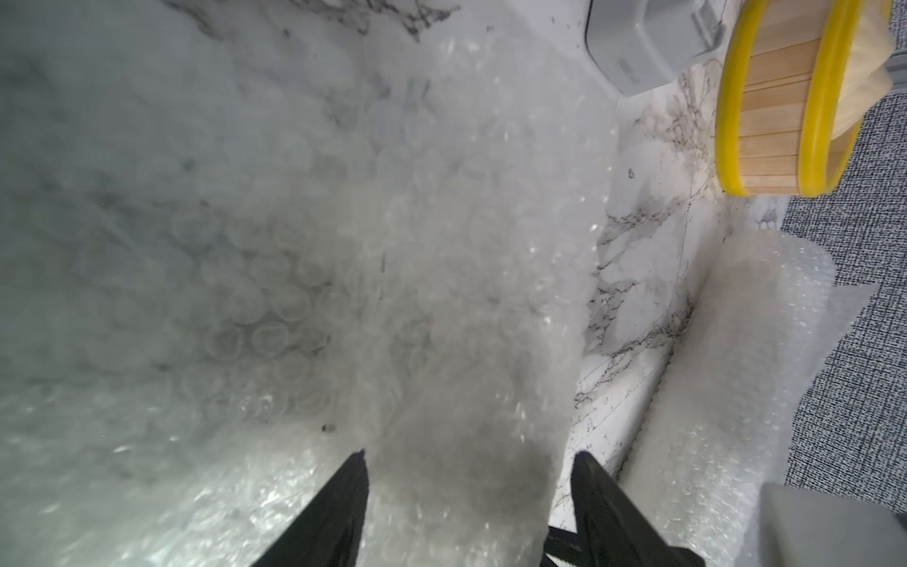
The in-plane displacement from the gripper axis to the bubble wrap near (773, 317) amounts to 25 centimetres to the right and 5 centimetres down.
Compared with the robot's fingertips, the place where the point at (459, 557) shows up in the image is lower.
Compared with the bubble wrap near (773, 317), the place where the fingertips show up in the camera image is lower.
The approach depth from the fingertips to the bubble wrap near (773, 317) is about 15 centimetres.
